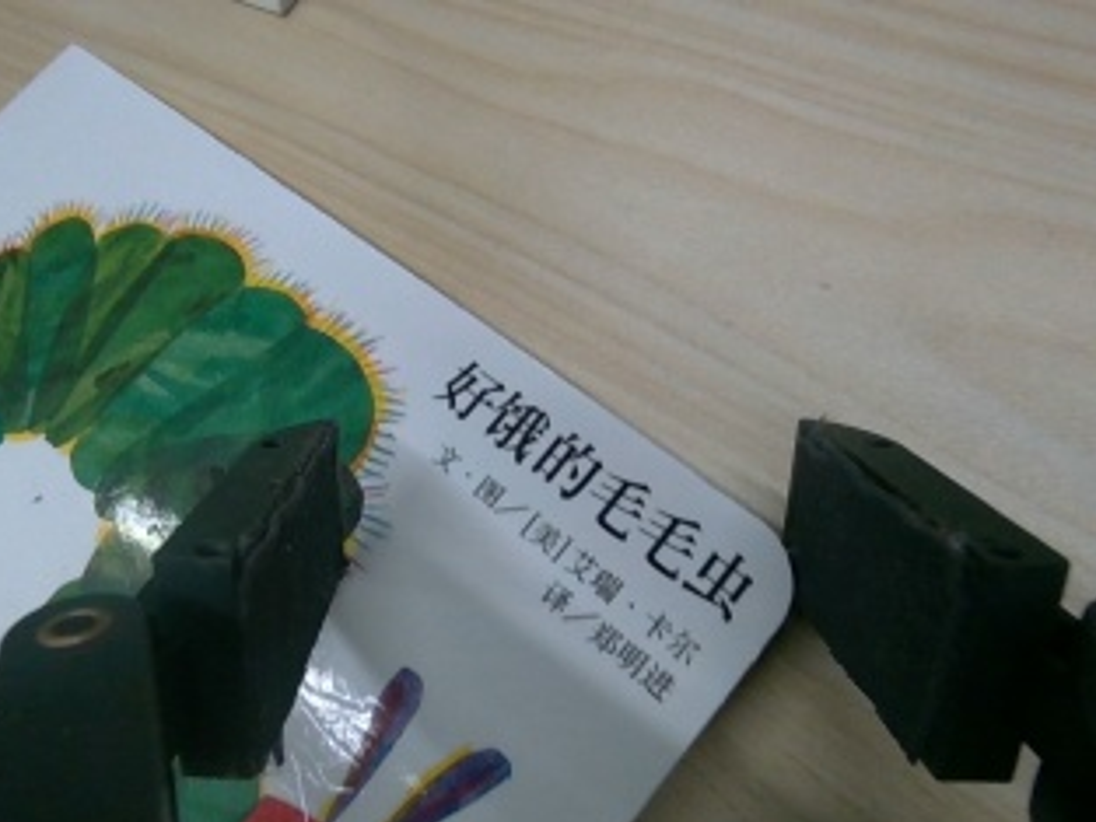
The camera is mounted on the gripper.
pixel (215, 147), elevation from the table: 0.00 metres.
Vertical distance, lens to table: 0.11 metres.
